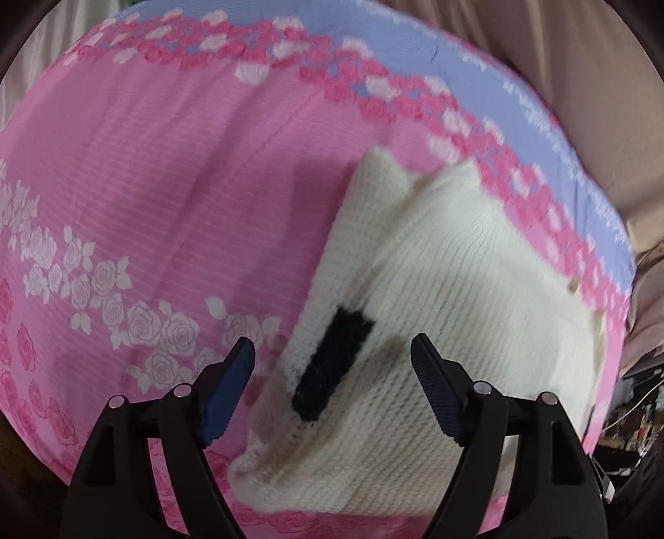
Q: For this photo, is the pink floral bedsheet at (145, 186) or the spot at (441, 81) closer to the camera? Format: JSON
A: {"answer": "pink floral bedsheet at (145, 186)"}
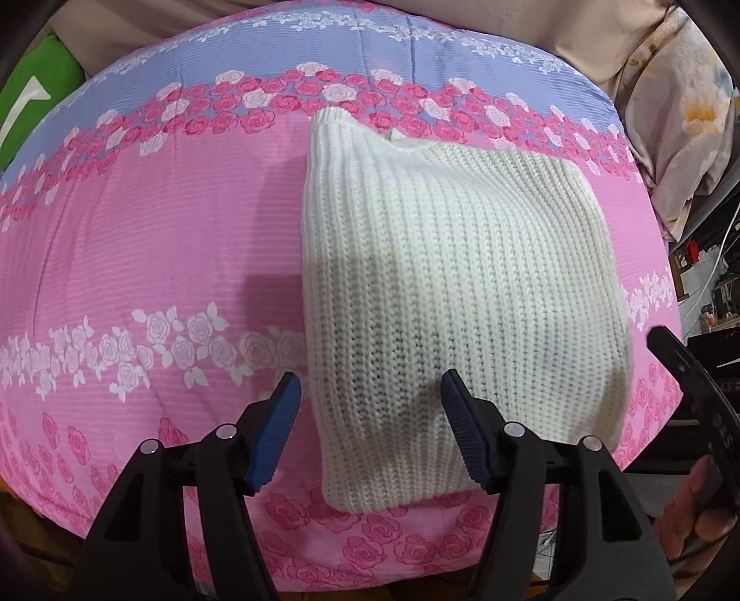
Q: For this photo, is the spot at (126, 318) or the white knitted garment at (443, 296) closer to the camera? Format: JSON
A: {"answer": "white knitted garment at (443, 296)"}
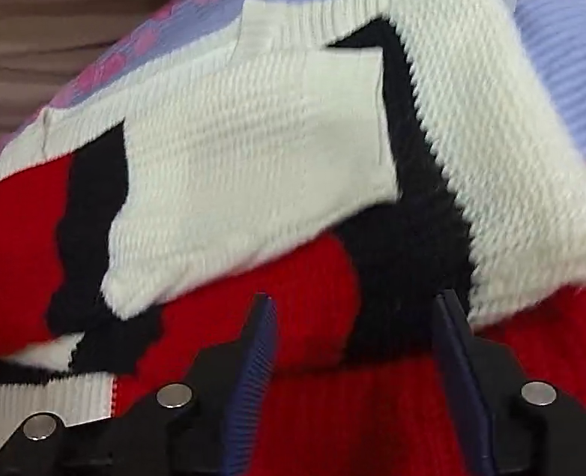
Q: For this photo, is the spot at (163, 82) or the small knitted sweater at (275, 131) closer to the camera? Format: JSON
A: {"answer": "small knitted sweater at (275, 131)"}
